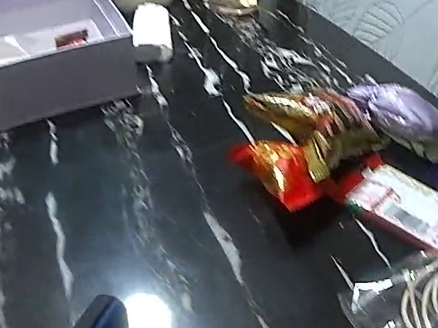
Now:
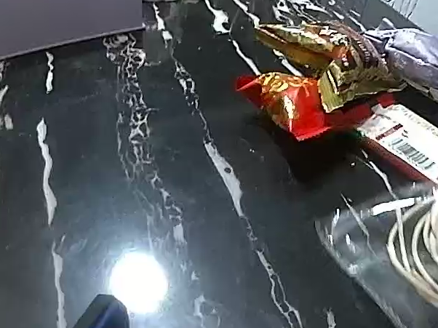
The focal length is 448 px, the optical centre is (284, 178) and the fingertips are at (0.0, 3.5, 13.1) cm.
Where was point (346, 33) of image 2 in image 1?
[330, 99]
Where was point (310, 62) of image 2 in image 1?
[297, 131]
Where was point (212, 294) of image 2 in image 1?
out of view
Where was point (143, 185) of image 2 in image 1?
[150, 257]
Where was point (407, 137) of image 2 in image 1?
[399, 201]
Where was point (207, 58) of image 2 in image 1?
[201, 123]
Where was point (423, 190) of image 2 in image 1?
[428, 258]
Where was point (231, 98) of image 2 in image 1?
[226, 165]
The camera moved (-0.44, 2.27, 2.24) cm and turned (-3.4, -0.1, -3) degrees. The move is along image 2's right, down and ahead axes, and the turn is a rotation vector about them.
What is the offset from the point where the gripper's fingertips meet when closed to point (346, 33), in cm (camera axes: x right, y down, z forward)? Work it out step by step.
Same point in image 1: (330, 99)
Lens distortion: too large to triangulate
Depth ≈ 26.7 cm
Right of the camera ≈ 3.9 cm
Down from the camera ≈ -9.0 cm
Offset = (right, down, depth) - fingertips = (3.9, -9.0, 26.7) - (0.0, 3.5, 13.1) = (3.9, -12.5, 13.6) cm
Would closing now pinch that exact spot? no
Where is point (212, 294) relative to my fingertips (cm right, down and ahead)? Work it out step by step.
Same point in image 1: out of view, so can't triangulate
Depth ≈ 18.4 cm
Right of the camera = (x - centre x) * depth / focal length = (212 - 284) * 18.4 / 448 = -3.0 cm
Down from the camera = (y - centre y) * depth / focal length = (294 - 178) * 18.4 / 448 = 4.8 cm
Offset = (right, down, depth) - fingertips = (-3.0, 4.8, 18.4) - (0.0, 3.5, 13.1) = (-3.0, 1.3, 5.3) cm
Would closing now pinch that exact spot? no
